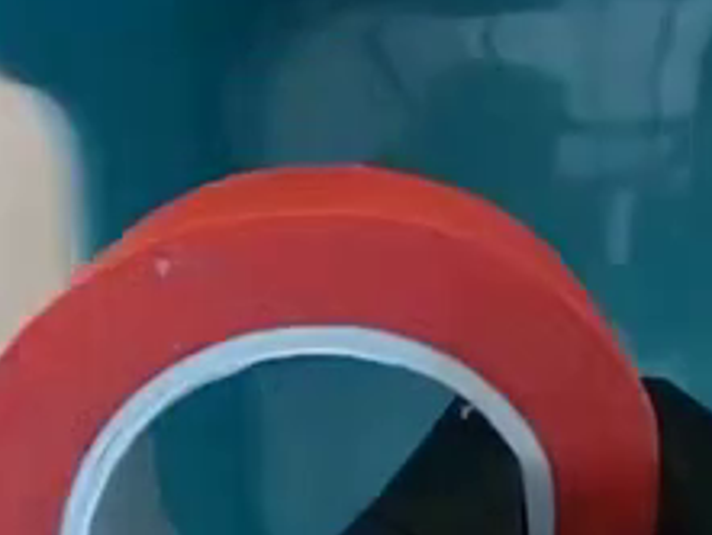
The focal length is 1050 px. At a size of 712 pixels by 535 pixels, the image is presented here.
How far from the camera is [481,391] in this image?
8.4cm

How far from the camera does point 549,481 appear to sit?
8.5cm

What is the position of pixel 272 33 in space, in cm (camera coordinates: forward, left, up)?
(18.9, 1.4, 4.2)

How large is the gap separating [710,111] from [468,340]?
0.119 meters

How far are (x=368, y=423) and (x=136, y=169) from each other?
0.065 meters

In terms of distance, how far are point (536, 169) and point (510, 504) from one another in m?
0.118

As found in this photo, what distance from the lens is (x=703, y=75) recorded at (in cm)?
18.2

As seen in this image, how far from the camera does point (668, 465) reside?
83mm

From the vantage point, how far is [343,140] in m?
0.191

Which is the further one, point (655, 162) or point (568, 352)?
point (655, 162)

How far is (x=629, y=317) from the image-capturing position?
190 mm

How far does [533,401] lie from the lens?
8.4cm

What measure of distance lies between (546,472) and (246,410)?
12.1 cm

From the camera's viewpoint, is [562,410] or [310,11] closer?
[562,410]

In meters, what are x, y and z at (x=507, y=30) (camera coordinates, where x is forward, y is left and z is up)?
(0.185, -0.027, 0.042)

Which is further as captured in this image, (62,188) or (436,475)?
(62,188)

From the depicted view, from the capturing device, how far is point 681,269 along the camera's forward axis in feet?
0.618

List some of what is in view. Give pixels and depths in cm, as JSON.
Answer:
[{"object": "red tape roll", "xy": [298, 475], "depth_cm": 20.3}]
